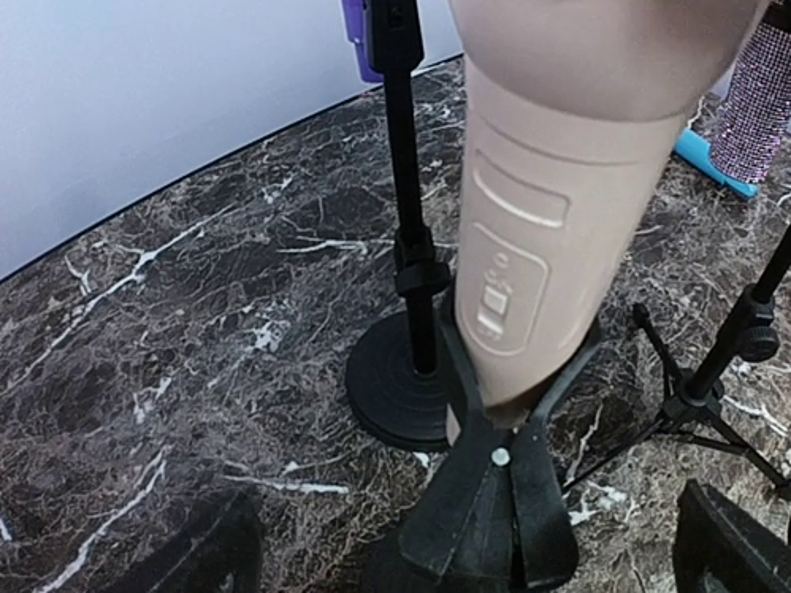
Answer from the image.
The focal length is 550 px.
If someone looks at this photo as it is, which side, left or right, should they search for the purple microphone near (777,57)?
Answer: right
Where, left or right, would the purple microphone be in a top-bottom flipped copy of the picture?
Answer: right
